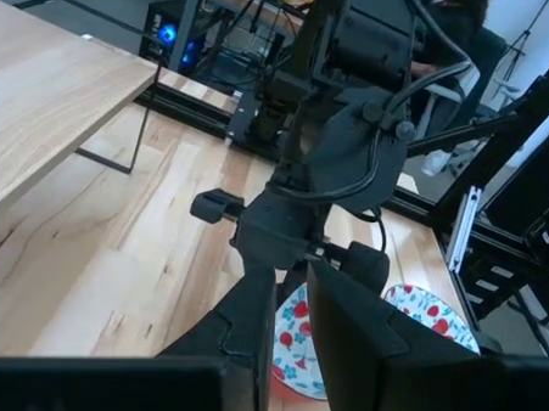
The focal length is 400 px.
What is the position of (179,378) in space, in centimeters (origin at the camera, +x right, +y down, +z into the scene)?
(-0.8, 1.6, 3.5)

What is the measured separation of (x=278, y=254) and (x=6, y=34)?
1.093 ft

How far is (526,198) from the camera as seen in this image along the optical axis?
2.759 m

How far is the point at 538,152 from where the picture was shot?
2.800 m

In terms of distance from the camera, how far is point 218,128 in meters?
0.683

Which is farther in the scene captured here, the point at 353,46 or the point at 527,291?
the point at 527,291

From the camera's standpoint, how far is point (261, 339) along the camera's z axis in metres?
0.064

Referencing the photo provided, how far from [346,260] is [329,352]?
255 mm

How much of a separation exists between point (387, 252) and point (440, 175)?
285.2 centimetres

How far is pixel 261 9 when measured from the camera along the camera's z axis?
175.9 cm

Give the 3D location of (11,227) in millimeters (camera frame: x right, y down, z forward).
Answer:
(-262, 22, 379)

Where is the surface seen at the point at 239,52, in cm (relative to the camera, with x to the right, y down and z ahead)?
(-27.9, -119.8, 309.9)

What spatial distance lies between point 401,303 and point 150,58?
2.450m

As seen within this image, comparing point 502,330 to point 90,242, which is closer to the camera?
point 90,242

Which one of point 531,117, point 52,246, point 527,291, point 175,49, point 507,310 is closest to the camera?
point 52,246

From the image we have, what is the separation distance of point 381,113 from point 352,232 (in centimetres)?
39.5

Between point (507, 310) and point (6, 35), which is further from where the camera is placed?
point (507, 310)

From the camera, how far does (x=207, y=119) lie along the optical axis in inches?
27.28

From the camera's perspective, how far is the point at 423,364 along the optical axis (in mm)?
53

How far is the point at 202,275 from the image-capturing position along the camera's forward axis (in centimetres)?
43.6

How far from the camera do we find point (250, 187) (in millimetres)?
610

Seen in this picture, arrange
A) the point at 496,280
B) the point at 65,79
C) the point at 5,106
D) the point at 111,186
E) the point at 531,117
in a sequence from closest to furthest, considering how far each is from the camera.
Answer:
1. the point at 5,106
2. the point at 65,79
3. the point at 111,186
4. the point at 531,117
5. the point at 496,280

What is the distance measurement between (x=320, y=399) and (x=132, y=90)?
349 mm
